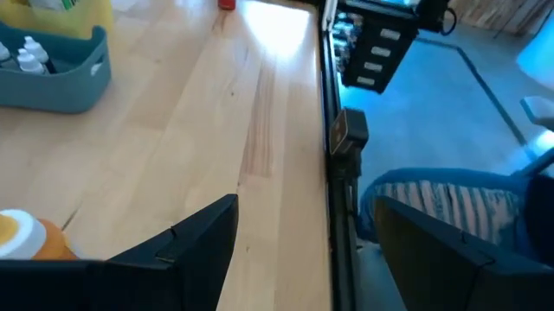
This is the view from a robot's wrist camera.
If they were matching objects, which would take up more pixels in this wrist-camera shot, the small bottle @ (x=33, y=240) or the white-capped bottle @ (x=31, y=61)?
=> the small bottle
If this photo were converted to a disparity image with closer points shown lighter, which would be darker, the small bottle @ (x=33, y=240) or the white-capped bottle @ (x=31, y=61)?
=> the white-capped bottle
